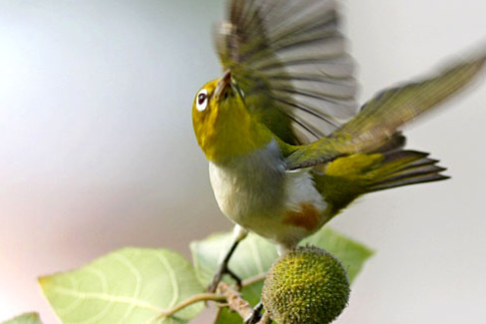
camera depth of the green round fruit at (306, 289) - 0.466 meters
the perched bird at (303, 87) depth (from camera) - 0.465 meters
